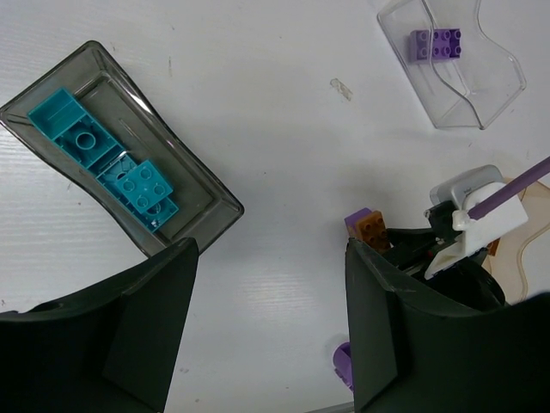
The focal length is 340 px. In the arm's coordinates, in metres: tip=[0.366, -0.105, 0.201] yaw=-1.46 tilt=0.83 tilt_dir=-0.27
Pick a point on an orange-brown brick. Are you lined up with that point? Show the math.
Orange-brown brick: pixel (371, 231)
Going straight down, the gripper lands at: (195, 202)
Gap right in the image ≈ 0.185 m
Gap up in the image ≈ -0.036 m
Image right, in the arm's axes = (cos(yaw), sin(yaw)) = (cos(-1.46), sin(-1.46)) = (0.111, -0.994)
Image up, in the arm's axes = (-sin(yaw), cos(yaw)) = (0.994, 0.111)
Move = gap right * image right + gap up * image up = 0.185 * (0.111, -0.994) + (-0.036) * (0.994, 0.111) = (-0.015, -0.188) m
New position = tip + move = (0.366, -0.105) + (-0.015, -0.188) = (0.351, -0.293) m
Length of the move = sqrt((-0.015)^2 + (-0.188)^2) = 0.189 m
Lined up (within 0.02 m)? 0.189 >= 0.02, so no
